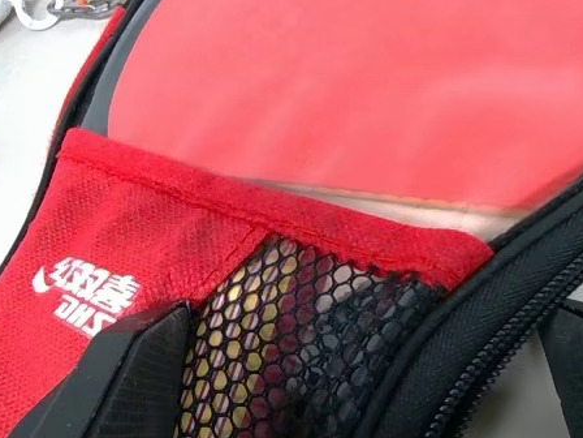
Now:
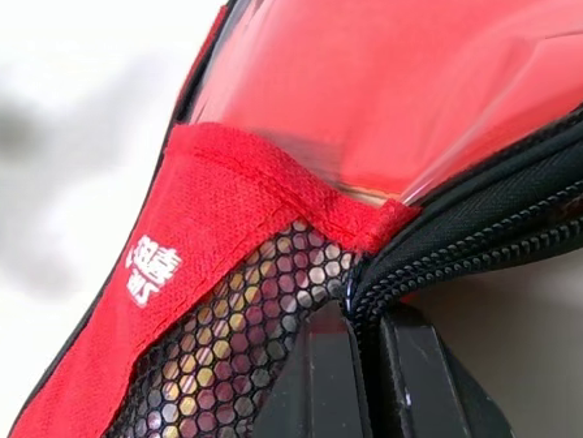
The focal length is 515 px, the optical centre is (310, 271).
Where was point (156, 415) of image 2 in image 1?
moved
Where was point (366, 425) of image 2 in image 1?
on the gripper
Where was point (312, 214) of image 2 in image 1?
moved
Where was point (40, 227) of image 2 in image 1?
out of view
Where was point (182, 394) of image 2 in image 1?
moved
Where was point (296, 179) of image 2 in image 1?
moved
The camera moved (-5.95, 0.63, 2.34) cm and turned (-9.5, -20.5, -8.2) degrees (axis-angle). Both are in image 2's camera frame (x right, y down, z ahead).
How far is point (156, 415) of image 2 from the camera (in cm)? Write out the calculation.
Same point in image 1: it moved, so can't triangulate
Estimated depth ≈ 10.3 cm
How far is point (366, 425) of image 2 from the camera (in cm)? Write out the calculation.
Same point in image 1: it moves with the camera, so can't triangulate
Estimated depth ≈ 6.6 cm
